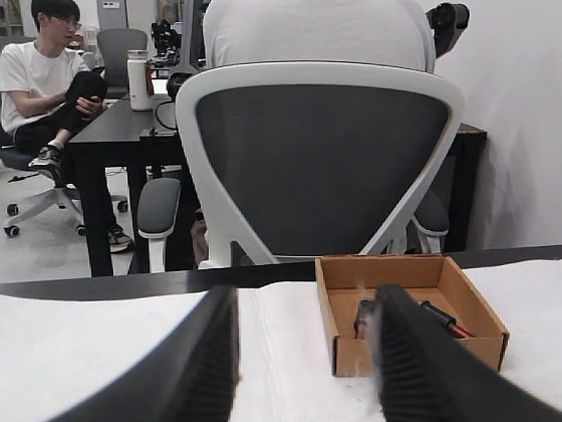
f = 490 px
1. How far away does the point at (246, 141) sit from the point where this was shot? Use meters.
0.714 meters.
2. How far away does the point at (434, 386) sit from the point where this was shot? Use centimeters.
7.6 centimeters.
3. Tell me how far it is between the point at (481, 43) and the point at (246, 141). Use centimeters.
106.4 centimeters.
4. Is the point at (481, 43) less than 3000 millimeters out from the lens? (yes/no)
Yes.
